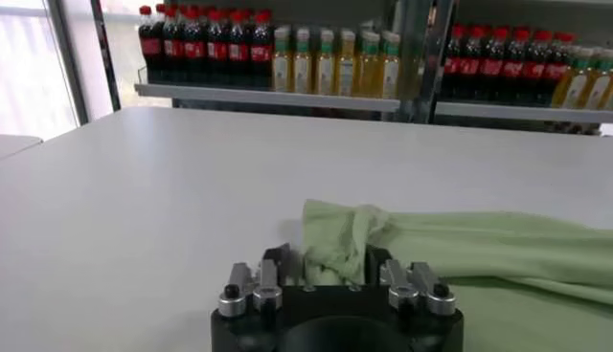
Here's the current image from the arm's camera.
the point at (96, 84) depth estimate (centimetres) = 172.9
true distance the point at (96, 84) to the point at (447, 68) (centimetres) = 177.5
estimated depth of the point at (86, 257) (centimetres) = 22.6
